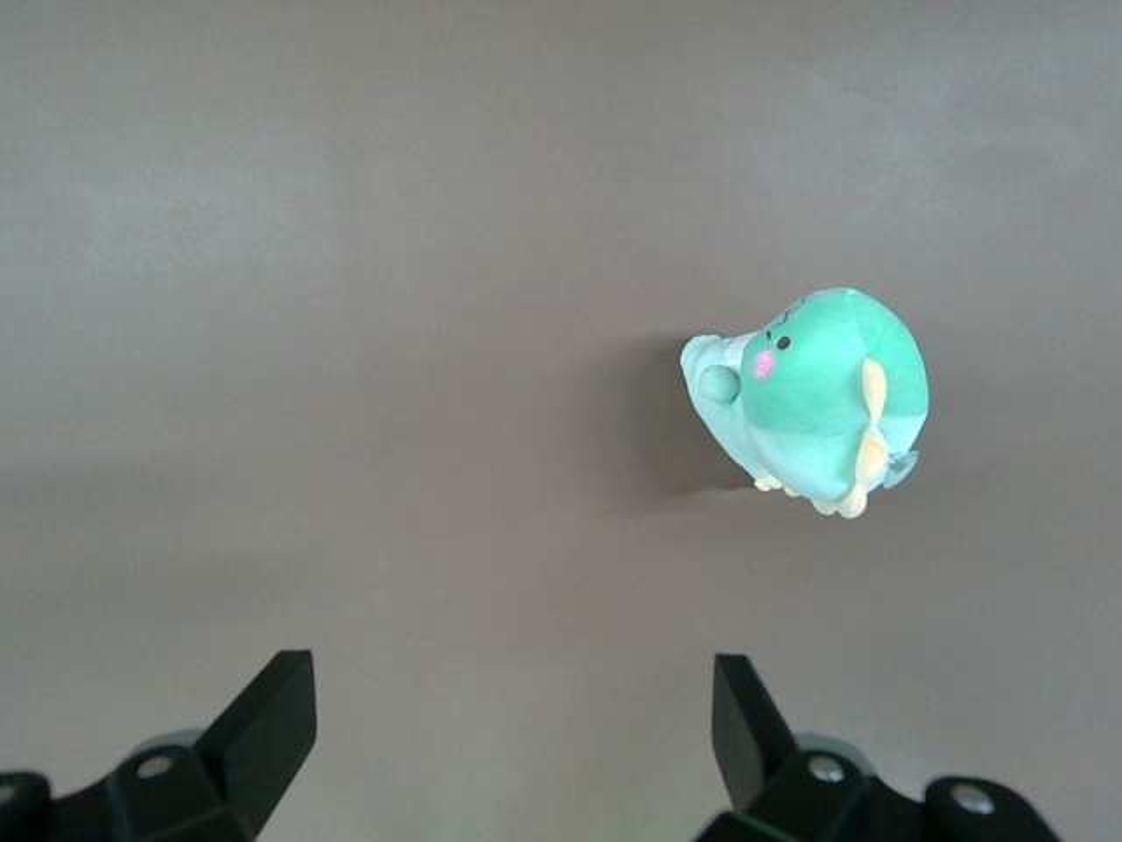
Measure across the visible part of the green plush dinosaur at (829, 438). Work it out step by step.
Real size ~ 12.6 cm
Opposite edges: (782, 312), (857, 514)
Size in the image = sqrt((857 - 782)**2 + (514 - 312)**2) = 215 px
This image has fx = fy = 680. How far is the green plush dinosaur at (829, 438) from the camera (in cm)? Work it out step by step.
Distance from the camera = focal length * real size / size in the image = 680 * 12.6 / 215 = 39.9 cm
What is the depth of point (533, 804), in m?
0.614
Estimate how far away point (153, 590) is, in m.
0.548
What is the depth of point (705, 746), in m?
0.614
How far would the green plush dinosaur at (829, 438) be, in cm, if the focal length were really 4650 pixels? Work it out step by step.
Distance from the camera = focal length * real size / size in the image = 4650 * 12.6 / 215 = 272.5 cm
